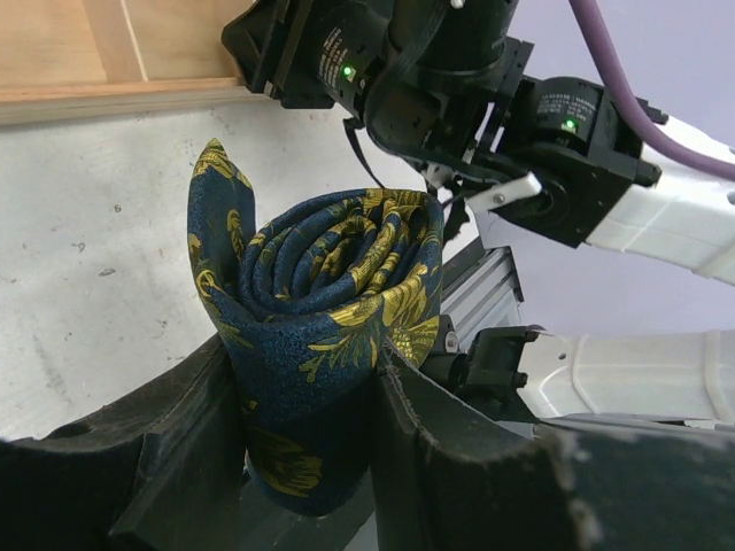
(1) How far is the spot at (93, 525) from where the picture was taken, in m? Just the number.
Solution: 0.05
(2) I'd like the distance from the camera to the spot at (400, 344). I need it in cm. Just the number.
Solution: 13
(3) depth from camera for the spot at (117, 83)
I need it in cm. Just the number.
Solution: 33
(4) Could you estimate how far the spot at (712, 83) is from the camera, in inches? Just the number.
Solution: 22
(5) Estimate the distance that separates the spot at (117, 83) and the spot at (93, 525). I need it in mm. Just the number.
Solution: 346
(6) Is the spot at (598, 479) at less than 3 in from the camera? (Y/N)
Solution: Y.
